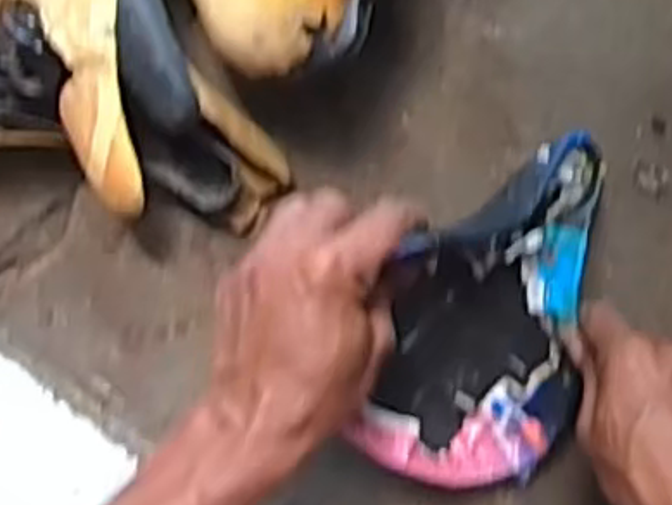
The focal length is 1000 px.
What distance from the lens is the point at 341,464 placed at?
2.116 feet

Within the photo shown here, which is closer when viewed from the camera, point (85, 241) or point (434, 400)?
point (434, 400)

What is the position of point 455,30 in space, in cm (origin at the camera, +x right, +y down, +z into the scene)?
(7.2, -13.6, 60.3)

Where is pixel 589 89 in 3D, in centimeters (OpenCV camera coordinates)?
(15.3, -9.8, 58.6)

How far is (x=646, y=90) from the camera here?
580 millimetres

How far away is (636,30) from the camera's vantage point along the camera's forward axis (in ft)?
1.904

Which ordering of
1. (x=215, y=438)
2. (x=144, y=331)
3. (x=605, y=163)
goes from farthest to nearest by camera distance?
(x=144, y=331), (x=605, y=163), (x=215, y=438)

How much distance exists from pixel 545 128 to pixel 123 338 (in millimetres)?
291

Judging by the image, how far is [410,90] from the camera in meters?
0.612

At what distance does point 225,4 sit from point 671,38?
0.263 m

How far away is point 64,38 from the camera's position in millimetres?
572

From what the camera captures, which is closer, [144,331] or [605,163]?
[605,163]

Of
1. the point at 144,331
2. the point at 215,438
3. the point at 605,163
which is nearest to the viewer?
the point at 215,438

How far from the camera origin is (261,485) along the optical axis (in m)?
0.474

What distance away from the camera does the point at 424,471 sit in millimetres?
579

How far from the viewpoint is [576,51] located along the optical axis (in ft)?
1.926

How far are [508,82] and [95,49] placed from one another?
9.26 inches

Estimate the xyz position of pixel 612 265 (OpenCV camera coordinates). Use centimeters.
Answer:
(16.5, 0.9, 58.9)

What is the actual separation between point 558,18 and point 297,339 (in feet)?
0.847

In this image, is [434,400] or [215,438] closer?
[215,438]

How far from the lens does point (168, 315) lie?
0.659 m

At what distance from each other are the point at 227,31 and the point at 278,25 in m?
0.039

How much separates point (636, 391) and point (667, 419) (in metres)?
0.019
